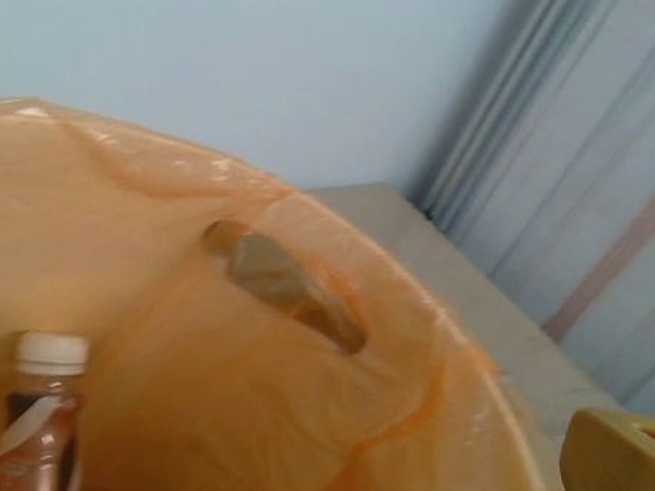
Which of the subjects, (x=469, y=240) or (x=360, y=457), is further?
(x=469, y=240)

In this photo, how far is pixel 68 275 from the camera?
26.4 cm

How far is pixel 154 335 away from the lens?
29.0cm

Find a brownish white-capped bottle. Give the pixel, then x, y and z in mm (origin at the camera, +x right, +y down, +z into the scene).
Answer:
(43, 454), at (-133, 98, 257)

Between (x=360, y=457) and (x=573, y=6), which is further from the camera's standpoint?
(x=573, y=6)

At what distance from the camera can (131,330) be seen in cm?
29.1

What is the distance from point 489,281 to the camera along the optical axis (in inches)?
32.56

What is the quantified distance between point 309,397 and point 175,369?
0.250 ft

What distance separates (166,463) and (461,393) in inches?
8.36

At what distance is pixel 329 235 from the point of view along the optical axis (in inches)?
9.40

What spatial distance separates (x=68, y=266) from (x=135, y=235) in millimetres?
37

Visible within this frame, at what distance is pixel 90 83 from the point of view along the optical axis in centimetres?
54.5

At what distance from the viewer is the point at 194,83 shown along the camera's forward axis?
615 millimetres

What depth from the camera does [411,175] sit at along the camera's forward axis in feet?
3.220

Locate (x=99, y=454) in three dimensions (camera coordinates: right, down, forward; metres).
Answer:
(-0.141, 0.129, 0.342)

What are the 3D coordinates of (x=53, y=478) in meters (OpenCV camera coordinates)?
(-0.129, 0.110, 0.259)

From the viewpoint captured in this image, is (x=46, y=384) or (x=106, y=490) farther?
(x=106, y=490)

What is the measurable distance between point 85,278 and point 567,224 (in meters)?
0.702
